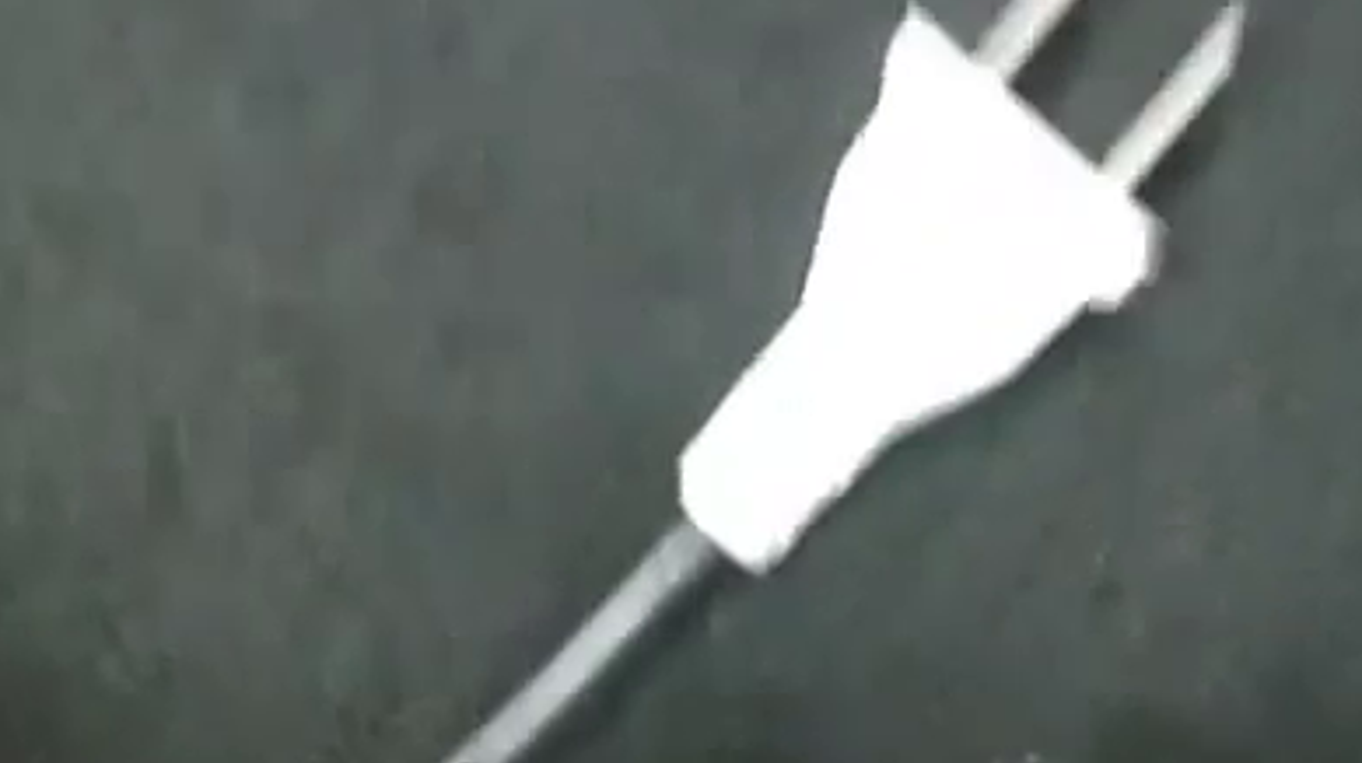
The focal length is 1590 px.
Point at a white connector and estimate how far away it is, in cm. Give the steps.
Position in the image: (971, 232)
Edge pixels: (834, 178), (1087, 306)
Apparent size = √((1087 - 834)² + (306 - 178)²) = 284 px
Actual size ≈ 2.3 cm
Depth = focal length · actual size / apparent size = 1590 · 2.3 / 284 = 12.9 cm
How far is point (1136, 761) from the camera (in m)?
0.141
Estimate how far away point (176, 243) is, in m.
0.138
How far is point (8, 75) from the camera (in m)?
0.136
